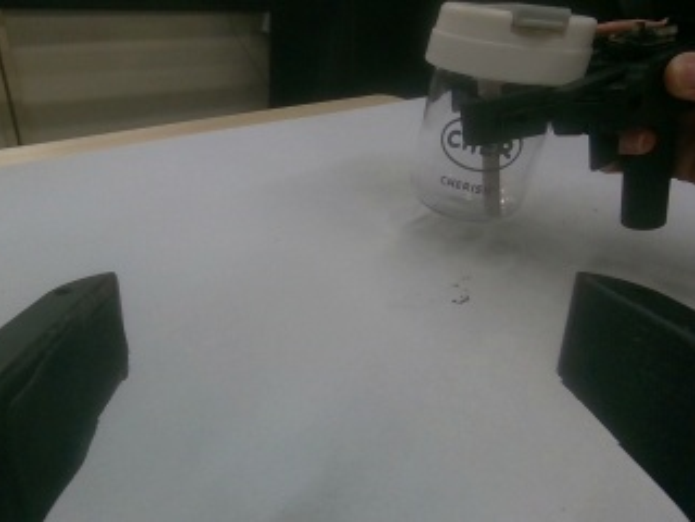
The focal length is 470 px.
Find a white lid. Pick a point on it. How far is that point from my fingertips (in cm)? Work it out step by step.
Where the fingertips would meet: at (333, 292), depth ≈ 11.4 cm
White lid: at (502, 42), depth ≈ 22.7 cm
Forward = object depth - fingertip depth = 22.7 - 11.4 = 11.3 cm
Right of the fingertips ≈ 9.2 cm
Down from the fingertips ≈ -11.4 cm
Total distance = sqrt(forward^2 + right^2 + down^2) = sqrt(11.3^2 + 9.2^2 + (-11.4)^2) = 18.5 cm
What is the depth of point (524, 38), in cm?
22.2
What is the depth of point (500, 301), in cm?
25.8
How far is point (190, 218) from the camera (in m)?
0.311
